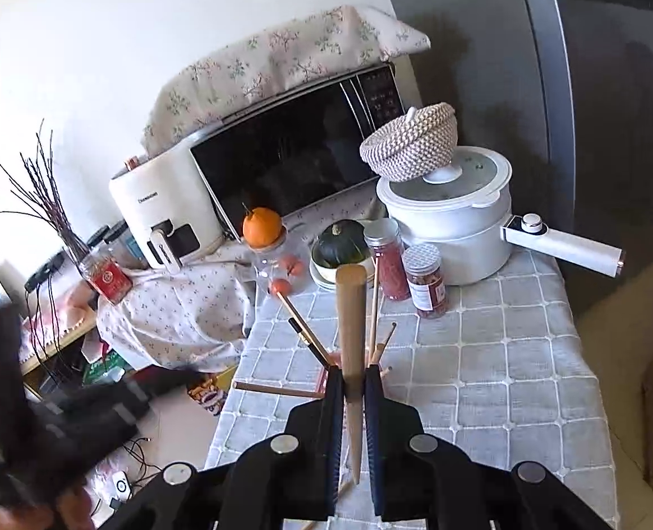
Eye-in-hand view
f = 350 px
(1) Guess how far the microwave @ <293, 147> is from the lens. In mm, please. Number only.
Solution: 699
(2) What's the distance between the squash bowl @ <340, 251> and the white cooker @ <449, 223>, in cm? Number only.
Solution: 22.7
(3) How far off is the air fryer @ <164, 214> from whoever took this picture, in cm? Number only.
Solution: 76.2
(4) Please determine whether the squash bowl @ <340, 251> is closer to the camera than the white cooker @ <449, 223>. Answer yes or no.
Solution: no
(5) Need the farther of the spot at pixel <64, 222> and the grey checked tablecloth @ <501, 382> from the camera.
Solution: spot at pixel <64, 222>
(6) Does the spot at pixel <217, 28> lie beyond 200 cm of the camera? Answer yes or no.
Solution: no
